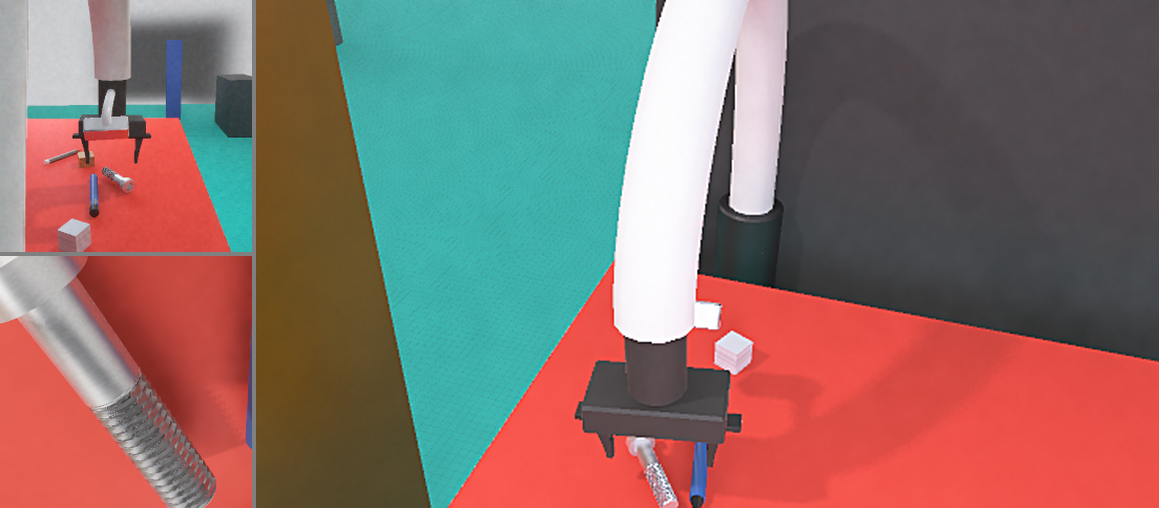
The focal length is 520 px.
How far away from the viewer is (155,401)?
0.12 m

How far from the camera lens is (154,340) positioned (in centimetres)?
13.1

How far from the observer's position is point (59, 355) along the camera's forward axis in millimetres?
112

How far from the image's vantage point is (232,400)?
0.461ft

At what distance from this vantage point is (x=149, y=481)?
137 millimetres

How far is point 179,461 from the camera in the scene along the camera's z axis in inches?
5.18

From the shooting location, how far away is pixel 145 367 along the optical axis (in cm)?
13.6
